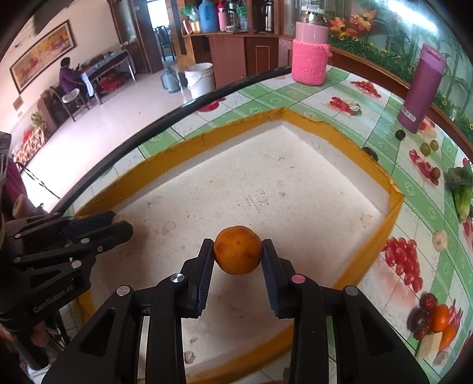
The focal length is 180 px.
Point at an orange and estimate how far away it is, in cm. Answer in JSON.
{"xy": [237, 245], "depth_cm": 10.6}
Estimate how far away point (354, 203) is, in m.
0.17
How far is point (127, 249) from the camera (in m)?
0.16
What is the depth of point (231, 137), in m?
0.21
